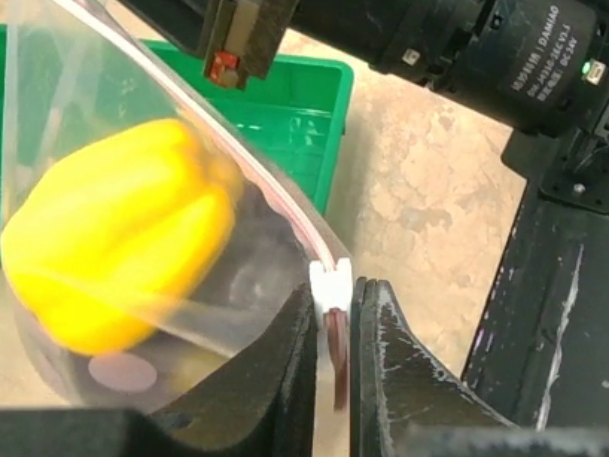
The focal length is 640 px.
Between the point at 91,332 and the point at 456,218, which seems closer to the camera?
the point at 91,332

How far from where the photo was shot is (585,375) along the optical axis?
18.58 inches

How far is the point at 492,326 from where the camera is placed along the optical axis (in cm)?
50.6

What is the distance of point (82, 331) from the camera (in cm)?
21.1

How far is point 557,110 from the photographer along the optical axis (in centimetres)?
20.6

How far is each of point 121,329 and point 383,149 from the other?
1.459 feet

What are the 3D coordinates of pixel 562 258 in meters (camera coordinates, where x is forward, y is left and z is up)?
(0.535, -0.223, -0.026)

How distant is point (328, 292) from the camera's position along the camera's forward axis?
0.436ft

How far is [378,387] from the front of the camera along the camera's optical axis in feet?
0.28

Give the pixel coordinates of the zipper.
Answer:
(258,173)

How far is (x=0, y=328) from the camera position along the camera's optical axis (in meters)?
0.53

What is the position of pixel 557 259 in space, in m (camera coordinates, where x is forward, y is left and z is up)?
(0.534, -0.219, -0.027)

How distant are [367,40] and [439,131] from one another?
1.462 ft

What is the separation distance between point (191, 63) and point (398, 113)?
0.21 meters

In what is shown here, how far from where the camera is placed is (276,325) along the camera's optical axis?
0.11m

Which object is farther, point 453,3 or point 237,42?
point 237,42

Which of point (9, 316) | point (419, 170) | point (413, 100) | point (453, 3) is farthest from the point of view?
point (413, 100)

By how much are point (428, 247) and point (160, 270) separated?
0.38 meters
